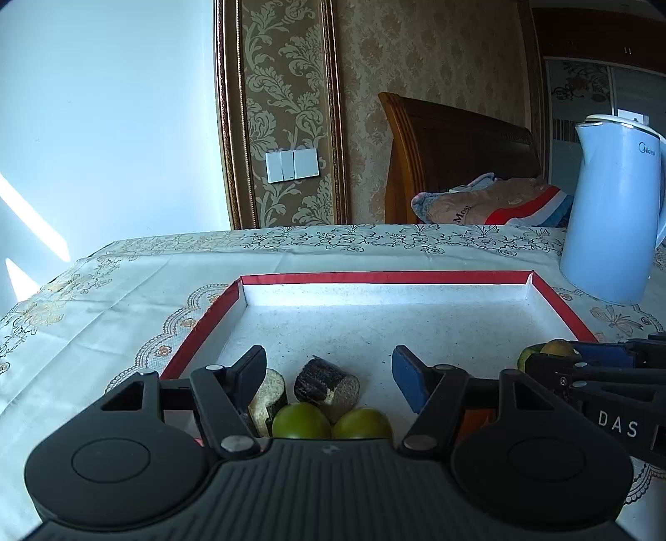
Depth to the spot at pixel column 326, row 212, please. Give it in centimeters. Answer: 103.0 cm
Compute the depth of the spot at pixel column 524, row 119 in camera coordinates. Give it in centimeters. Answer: 199.6 cm
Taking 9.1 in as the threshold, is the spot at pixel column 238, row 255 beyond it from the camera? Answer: yes
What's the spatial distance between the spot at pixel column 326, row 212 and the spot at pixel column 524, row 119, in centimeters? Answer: 220.5 cm
